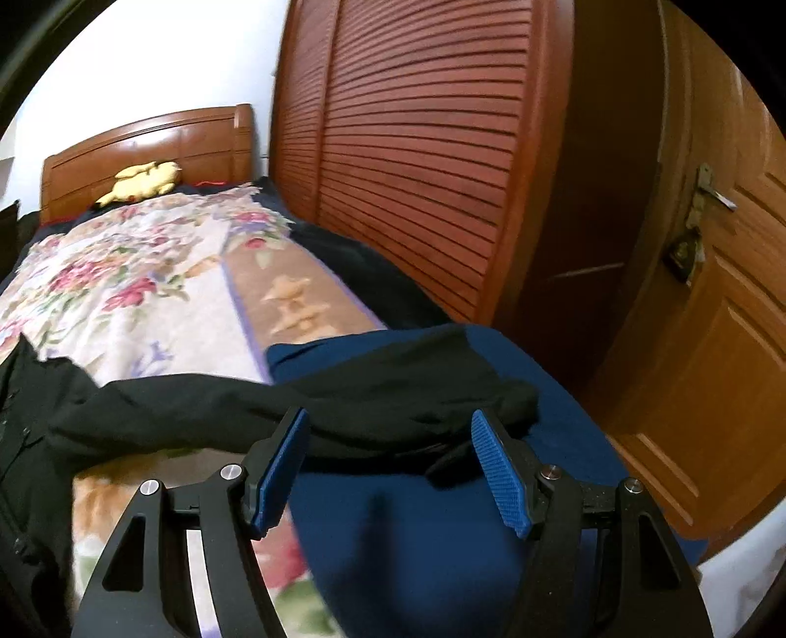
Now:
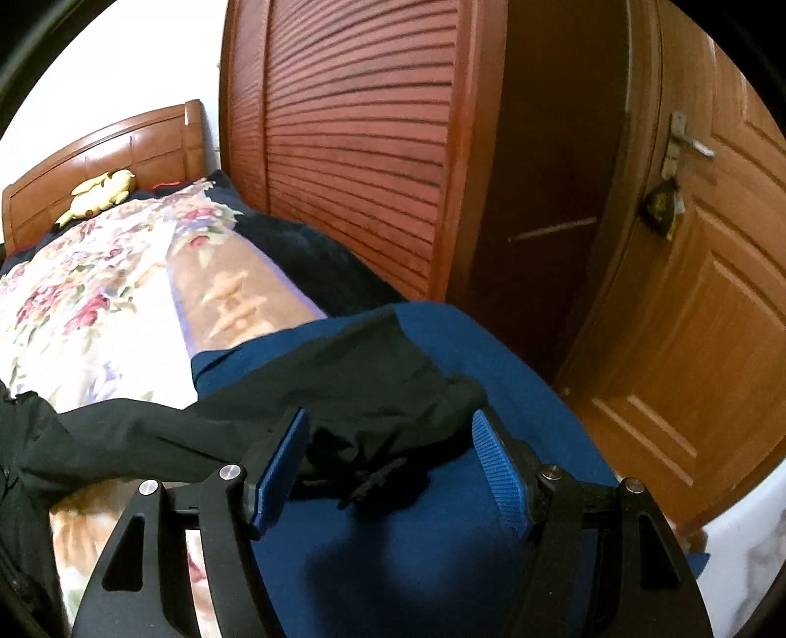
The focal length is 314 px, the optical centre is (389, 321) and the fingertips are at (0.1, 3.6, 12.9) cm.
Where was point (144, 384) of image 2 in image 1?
[200, 367]
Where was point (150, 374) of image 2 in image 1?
[206, 359]
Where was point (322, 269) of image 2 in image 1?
[379, 285]
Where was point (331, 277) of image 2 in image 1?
[388, 294]
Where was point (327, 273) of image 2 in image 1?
[384, 290]
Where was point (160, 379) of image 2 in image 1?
[218, 365]
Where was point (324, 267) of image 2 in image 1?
[381, 284]
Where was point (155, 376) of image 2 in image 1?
[212, 361]
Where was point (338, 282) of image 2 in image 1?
[395, 300]
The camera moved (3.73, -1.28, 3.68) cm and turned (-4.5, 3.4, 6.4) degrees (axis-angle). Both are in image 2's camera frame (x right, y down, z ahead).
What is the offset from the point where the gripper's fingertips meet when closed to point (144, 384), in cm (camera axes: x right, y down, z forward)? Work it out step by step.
Same point in image 1: (200, 367)
Lens distortion: too large to triangulate
Depth: about 22.6 cm
Right of the camera: about -23.4 cm
Down from the camera: about 6.0 cm
From the fingertips = (right, down, depth) - fingertips = (-23.4, 6.0, 22.6) - (0.1, 3.6, 12.9) = (-23.5, 2.4, 9.7) cm
Between the fingers? no
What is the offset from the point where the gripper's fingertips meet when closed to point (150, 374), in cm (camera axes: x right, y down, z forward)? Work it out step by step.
Same point in image 1: (206, 359)
Lens distortion: too large to triangulate
Depth: about 23.7 cm
Right of the camera: about -23.4 cm
Down from the camera: about 5.2 cm
From the fingertips = (right, down, depth) - fingertips = (-23.4, 5.2, 23.7) - (0.1, 3.6, 12.9) = (-23.5, 1.6, 10.8) cm
Between the fingers? no
